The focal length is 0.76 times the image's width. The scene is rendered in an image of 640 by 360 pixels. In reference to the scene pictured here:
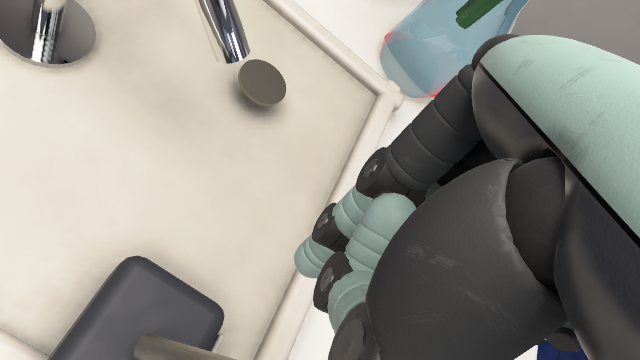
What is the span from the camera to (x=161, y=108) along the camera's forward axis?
0.520m

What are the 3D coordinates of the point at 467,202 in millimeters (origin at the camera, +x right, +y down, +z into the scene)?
(23, 4, 78)

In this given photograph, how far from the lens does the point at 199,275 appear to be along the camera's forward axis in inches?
18.63

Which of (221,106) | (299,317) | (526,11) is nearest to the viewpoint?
(299,317)

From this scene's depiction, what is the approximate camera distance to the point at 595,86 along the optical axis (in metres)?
0.078

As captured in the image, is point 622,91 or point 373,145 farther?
point 373,145

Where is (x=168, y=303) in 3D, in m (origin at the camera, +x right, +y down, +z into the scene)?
(-0.120, 0.098, 0.389)

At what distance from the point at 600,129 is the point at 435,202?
27mm

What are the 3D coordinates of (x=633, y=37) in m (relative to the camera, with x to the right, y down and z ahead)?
(0.828, -0.376, 1.295)

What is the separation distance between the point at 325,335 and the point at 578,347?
0.447 m

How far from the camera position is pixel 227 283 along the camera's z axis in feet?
1.592

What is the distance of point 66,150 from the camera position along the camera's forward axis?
451 mm

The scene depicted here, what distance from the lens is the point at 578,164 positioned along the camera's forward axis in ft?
0.224

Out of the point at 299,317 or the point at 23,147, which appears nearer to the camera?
the point at 23,147

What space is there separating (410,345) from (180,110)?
48.8 cm

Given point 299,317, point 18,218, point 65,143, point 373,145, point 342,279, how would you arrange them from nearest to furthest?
1. point 342,279
2. point 18,218
3. point 65,143
4. point 299,317
5. point 373,145

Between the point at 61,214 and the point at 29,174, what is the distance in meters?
0.044

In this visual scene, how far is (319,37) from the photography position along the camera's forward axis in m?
0.680

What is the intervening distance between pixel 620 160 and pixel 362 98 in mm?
646

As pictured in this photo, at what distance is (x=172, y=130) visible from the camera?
0.517 meters

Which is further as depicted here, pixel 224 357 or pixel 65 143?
pixel 65 143

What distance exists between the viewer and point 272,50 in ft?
2.098
